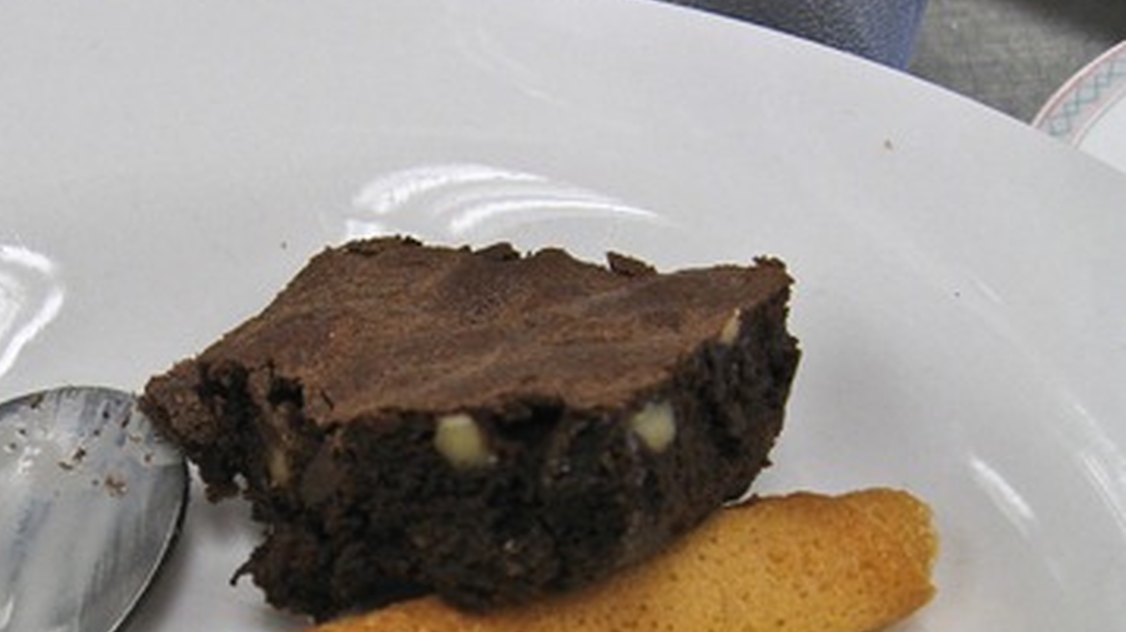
depth at the chocolate brownie at <479, 419> ... 34.2 centimetres.
depth of point <388, 29> ... 42.4 centimetres.
point <404, 1> camera distance ... 42.7 centimetres.
